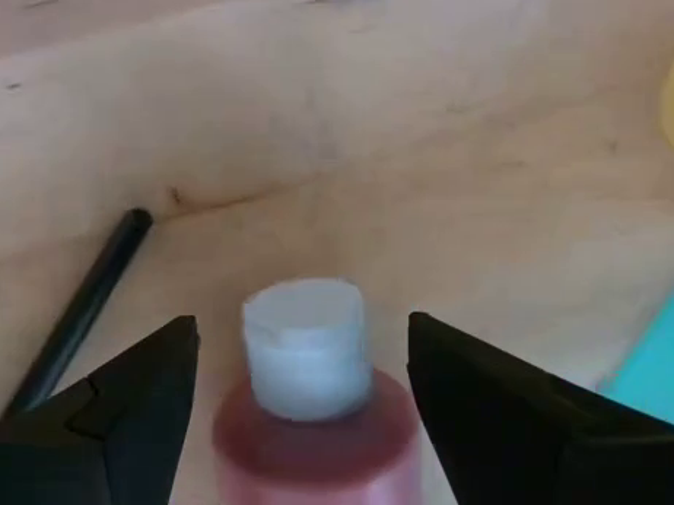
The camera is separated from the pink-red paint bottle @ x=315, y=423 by 105 millimeters.
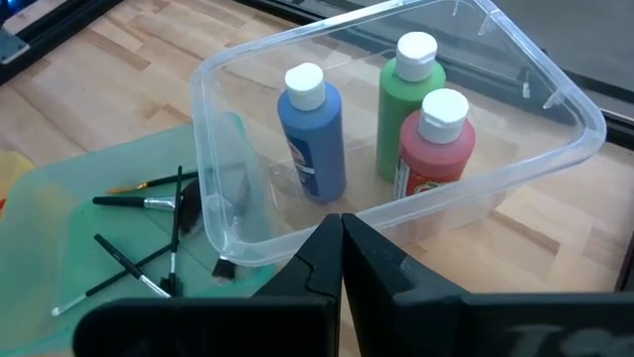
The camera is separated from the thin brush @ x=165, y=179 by 391 millimeters.
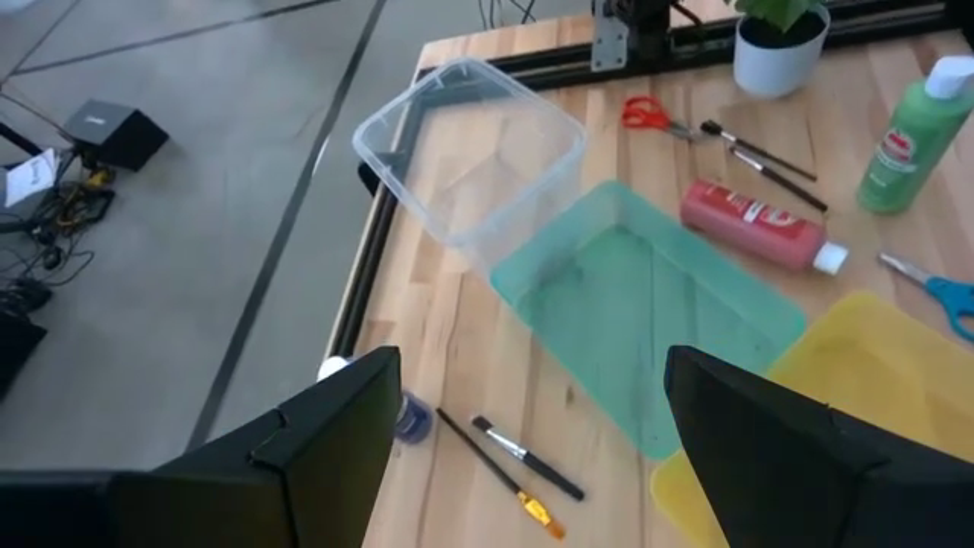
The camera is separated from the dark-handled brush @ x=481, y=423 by 520 millimeters.
